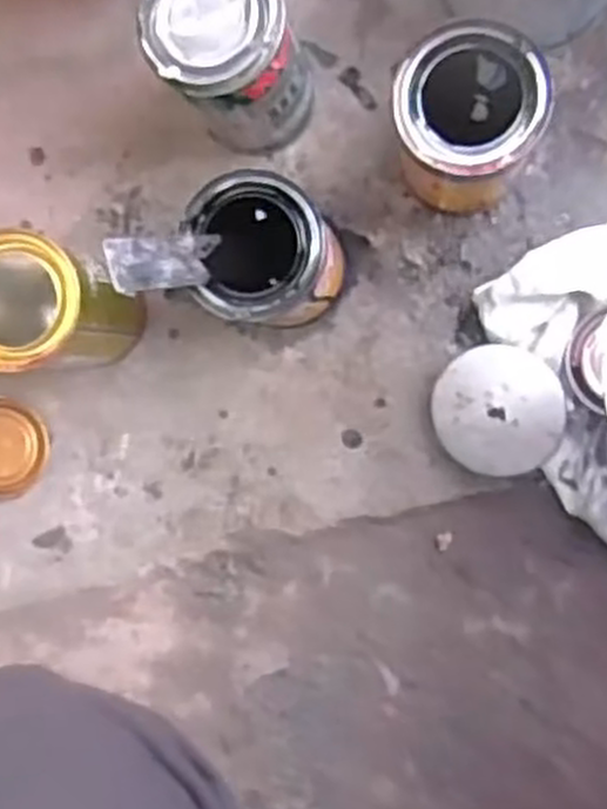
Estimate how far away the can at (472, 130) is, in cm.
51.3
